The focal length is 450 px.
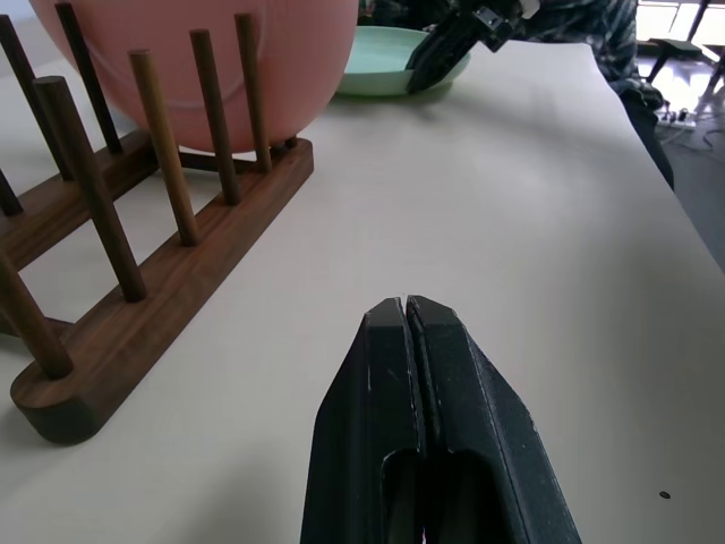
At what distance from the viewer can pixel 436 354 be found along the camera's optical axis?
71 millimetres

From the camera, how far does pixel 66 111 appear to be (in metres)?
0.129

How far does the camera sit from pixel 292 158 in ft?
0.901

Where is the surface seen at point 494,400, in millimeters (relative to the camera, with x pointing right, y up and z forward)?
(19, -19, 66)

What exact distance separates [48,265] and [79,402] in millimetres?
115

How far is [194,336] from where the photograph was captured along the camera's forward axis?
0.190 m

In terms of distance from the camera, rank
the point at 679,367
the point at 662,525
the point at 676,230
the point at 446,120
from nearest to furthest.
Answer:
1. the point at 662,525
2. the point at 679,367
3. the point at 676,230
4. the point at 446,120

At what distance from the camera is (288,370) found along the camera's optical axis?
17.7 centimetres

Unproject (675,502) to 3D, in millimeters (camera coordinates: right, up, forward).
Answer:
(96, -70, 135)

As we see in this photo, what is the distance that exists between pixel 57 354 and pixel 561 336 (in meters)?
0.191

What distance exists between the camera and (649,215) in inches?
10.60

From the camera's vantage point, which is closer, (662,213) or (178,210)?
(178,210)

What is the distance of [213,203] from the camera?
0.234 metres

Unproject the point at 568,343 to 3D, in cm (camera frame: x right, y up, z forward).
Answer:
(8.7, -3.0, 18.8)

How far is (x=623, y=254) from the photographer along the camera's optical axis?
0.786 feet

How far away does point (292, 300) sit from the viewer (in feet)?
0.683

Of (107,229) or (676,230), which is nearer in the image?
(107,229)

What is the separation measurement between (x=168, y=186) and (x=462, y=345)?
0.512 feet

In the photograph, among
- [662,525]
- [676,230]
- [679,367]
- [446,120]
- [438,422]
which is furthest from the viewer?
[446,120]

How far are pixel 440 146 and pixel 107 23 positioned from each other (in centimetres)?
22.8

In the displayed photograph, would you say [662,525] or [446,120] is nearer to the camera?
[662,525]

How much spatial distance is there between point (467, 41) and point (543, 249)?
21.6 cm

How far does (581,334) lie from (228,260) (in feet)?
0.541
